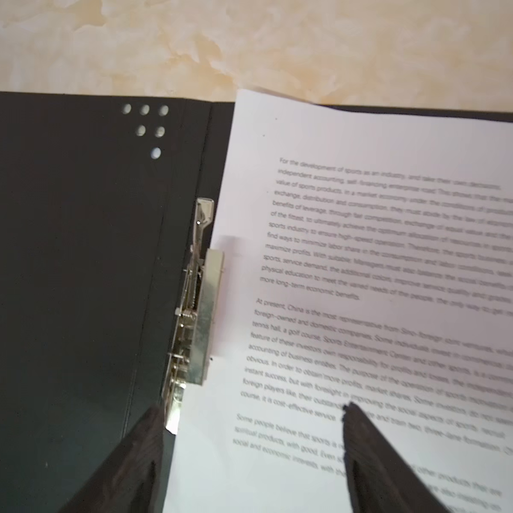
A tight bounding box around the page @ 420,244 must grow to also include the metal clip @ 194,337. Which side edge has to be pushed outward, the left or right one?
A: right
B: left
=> B
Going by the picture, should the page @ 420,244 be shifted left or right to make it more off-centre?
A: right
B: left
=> A
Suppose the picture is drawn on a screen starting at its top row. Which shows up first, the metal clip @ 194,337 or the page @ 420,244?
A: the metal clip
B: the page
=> B
